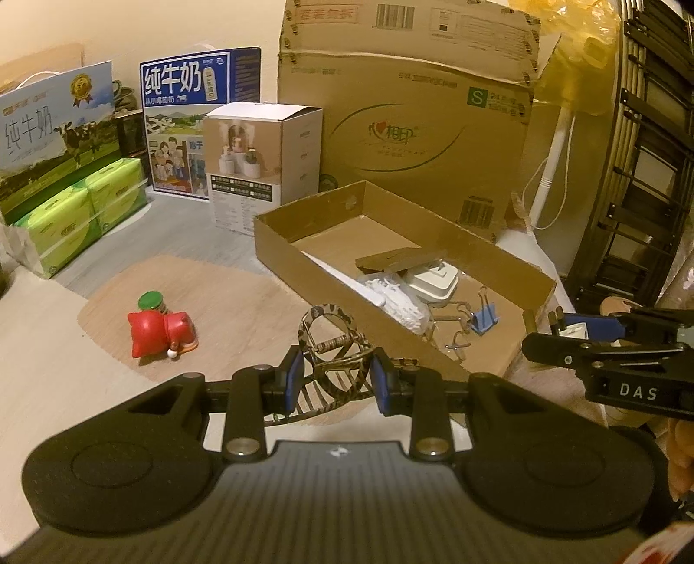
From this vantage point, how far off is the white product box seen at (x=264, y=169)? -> About 15.9 inches.
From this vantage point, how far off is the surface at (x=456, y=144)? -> About 17.3 inches.
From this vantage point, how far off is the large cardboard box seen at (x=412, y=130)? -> About 17.6 inches.
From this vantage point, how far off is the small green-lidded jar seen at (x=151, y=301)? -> About 12.2 inches.
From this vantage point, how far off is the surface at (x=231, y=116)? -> About 14.9 inches.
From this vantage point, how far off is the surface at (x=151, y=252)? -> About 16.8 inches.
